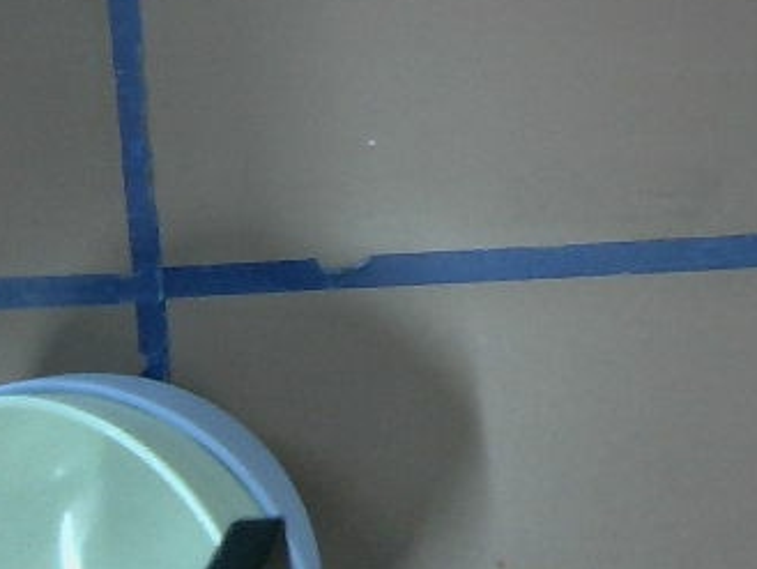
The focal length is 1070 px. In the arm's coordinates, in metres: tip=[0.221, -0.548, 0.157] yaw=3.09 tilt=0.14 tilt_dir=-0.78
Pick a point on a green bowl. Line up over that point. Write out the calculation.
Green bowl: pixel (31, 540)
Spot straight below the gripper: (628, 335)
Error right in the image ~ -0.182 m
Error up in the image ~ -0.061 m
Image right, in the arm's axes = (cos(yaw), sin(yaw)) = (cos(3.09), sin(3.09)) = (-0.999, 0.052)
Image up, in the arm's axes = (-sin(yaw), cos(yaw)) = (-0.052, -0.999)
Move = error right * image right + error up * image up = -0.182 * (-0.999, 0.052) + (-0.061) * (-0.052, -0.999) = (0.185, 0.051) m
New position = tip + move = (0.221, -0.548) + (0.185, 0.051) = (0.406, -0.497) m
Distance to move = sqrt(0.185**2 + 0.051**2) = 0.192 m
Lined up already (within 0.02 m)? 0.192 >= 0.02, so no
